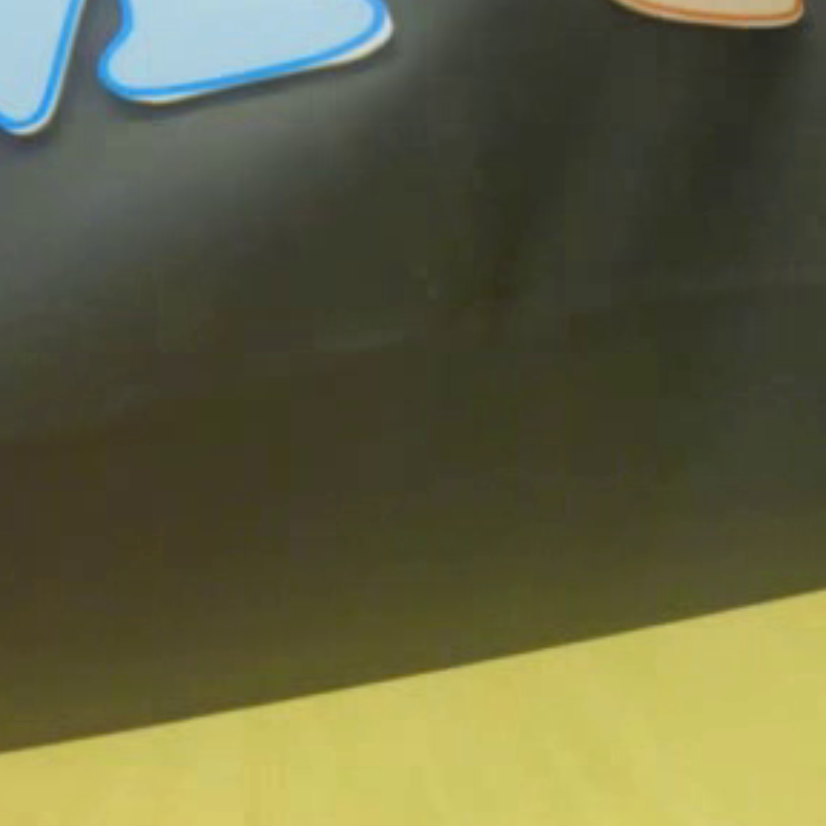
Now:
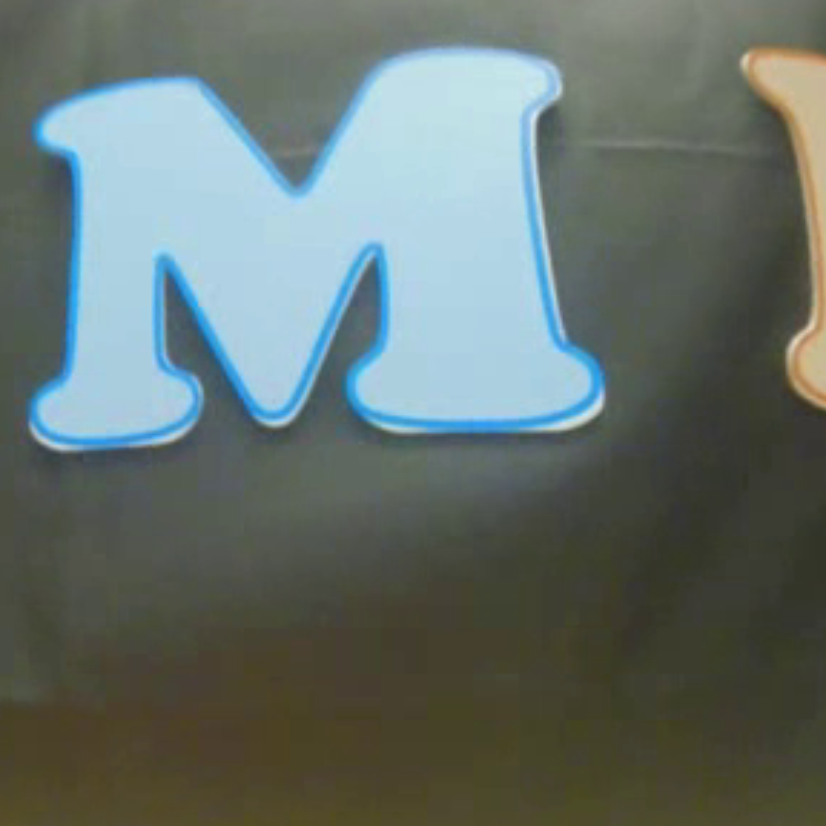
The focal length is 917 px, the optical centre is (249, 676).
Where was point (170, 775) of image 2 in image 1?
[15, 546]
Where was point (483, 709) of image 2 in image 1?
[352, 385]
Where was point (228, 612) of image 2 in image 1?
[26, 341]
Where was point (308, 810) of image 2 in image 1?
[182, 548]
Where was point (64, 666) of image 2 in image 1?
out of view
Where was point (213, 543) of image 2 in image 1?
out of view
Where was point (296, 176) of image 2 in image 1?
out of view
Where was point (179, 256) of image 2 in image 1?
out of view
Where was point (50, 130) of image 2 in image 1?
out of view
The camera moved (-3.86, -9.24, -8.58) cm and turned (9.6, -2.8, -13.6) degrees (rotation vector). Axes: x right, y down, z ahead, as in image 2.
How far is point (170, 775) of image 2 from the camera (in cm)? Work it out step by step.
In image 1: (15, 546)
Lens distortion: too large to triangulate
Depth ≈ 56.3 cm
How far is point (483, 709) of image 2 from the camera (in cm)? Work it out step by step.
In image 1: (352, 385)
Lens distortion: too large to triangulate
Depth ≈ 52.9 cm
